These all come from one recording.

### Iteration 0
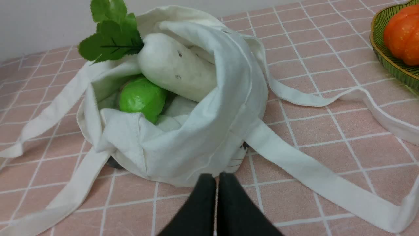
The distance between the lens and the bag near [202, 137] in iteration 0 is 9 inches.
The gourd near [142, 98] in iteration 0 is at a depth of 12 inches.

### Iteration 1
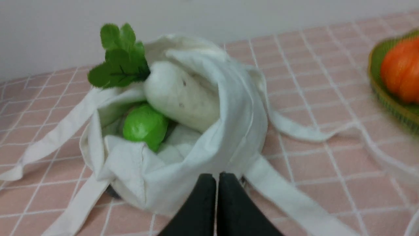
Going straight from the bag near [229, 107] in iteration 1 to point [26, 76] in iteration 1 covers 21 inches.
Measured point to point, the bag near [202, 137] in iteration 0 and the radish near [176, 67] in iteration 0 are 4 inches apart.
